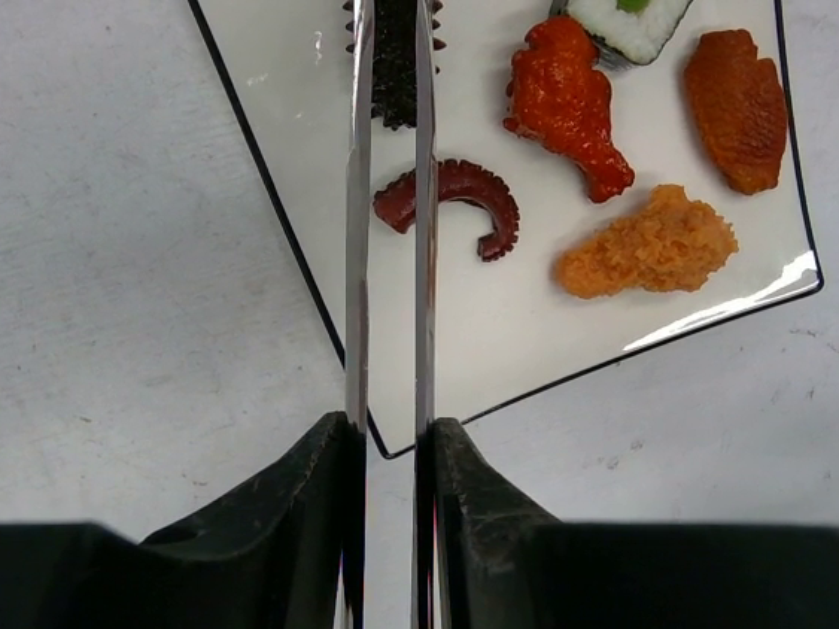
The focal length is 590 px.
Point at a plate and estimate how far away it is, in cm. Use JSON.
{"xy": [511, 336], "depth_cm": 26.6}
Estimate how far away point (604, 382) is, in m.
0.292
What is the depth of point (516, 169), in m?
0.244
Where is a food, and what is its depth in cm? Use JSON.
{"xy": [733, 90], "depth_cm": 22.9}
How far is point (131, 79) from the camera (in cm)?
22.0
